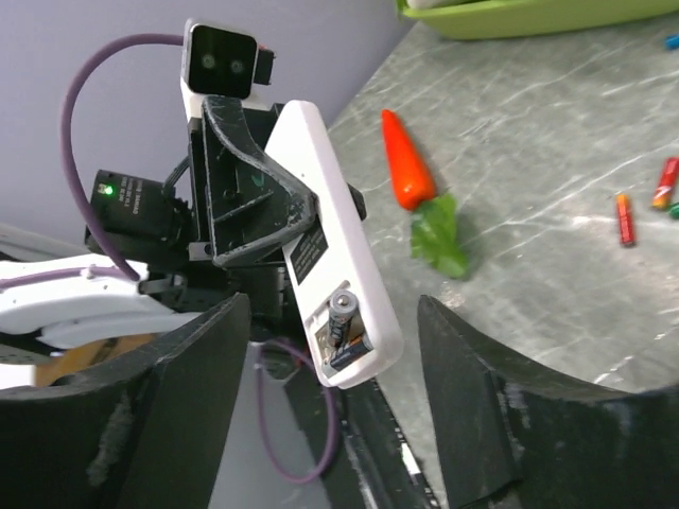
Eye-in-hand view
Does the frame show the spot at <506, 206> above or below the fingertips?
above
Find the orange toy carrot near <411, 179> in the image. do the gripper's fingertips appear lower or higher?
lower
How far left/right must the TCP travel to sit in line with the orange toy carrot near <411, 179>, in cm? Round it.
7 to the right
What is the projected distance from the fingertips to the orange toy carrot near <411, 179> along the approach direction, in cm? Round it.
28
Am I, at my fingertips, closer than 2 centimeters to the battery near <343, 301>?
yes
